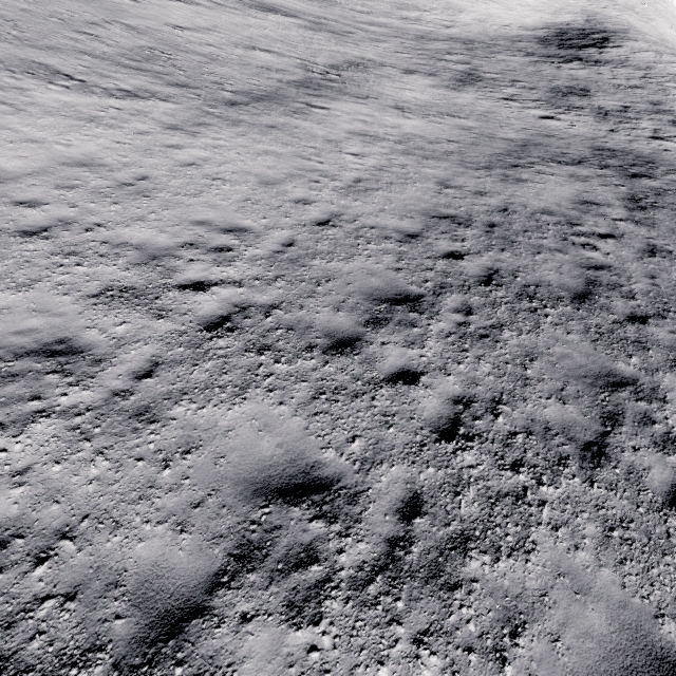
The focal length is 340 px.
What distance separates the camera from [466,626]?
3447 millimetres

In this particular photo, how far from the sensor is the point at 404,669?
3.18 metres

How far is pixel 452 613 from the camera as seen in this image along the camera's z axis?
3.51 metres

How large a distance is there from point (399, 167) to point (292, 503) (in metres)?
11.0

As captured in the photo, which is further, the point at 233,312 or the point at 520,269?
the point at 520,269

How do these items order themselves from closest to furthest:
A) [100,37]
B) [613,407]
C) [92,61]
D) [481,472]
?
[481,472] → [613,407] → [92,61] → [100,37]

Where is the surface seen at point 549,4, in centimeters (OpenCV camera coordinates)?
(3272, -5148, 5222)

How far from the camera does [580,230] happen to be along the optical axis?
9922 millimetres

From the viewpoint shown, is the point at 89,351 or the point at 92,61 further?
the point at 92,61

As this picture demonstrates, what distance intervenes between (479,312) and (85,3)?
22165 millimetres

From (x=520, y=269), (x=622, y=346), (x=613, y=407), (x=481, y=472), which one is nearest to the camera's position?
(x=481, y=472)

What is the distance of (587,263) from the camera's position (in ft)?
28.6

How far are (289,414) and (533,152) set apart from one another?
15736mm

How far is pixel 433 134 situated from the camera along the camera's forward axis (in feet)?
46.2

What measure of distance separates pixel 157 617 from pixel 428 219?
372 inches

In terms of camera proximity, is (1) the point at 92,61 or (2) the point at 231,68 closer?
(1) the point at 92,61

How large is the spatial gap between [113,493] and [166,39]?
63.8ft

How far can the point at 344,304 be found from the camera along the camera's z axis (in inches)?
256

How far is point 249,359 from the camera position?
5359 mm

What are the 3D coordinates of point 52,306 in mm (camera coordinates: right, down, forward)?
(-4577, -499, 5414)

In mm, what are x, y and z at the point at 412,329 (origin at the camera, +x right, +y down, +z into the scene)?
(1387, -167, 6297)

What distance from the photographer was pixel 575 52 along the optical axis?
115 ft

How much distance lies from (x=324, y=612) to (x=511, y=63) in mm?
38551
